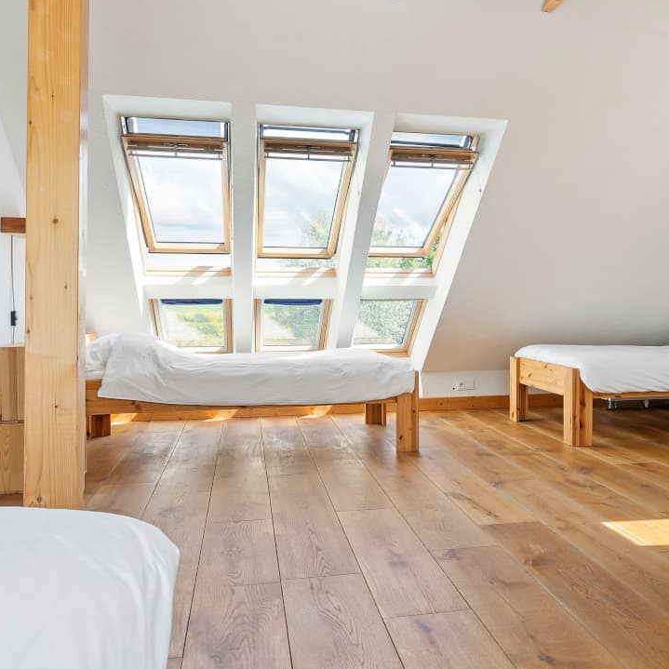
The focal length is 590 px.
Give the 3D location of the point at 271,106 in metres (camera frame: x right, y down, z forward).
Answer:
(-0.36, -1.28, 3.19)

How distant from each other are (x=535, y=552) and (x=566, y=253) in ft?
8.50

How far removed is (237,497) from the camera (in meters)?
2.77

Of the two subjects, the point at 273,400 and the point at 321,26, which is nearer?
the point at 321,26

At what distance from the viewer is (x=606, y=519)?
100 inches

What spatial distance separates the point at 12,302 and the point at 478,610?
2549 mm

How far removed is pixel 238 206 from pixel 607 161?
232 centimetres

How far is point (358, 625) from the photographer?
5.66ft

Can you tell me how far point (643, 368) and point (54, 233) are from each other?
365 cm

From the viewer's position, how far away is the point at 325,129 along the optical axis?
3598 millimetres

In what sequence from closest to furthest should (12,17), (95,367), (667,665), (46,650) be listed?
(46,650) → (667,665) → (12,17) → (95,367)

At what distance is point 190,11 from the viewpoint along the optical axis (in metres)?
2.63

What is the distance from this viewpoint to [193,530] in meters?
2.37

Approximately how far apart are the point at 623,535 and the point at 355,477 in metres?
1.23

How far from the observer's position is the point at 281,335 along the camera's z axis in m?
4.84

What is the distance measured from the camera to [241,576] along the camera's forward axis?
2002mm

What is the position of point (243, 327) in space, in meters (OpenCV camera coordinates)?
(-0.69, -0.06, 4.42)

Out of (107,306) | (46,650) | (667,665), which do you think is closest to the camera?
(46,650)

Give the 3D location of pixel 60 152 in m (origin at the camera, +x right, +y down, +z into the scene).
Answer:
(-0.85, -0.57, 1.76)

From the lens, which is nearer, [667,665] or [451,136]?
[667,665]

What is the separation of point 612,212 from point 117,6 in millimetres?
3280

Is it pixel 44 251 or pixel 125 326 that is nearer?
pixel 44 251

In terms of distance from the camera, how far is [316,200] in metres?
4.11
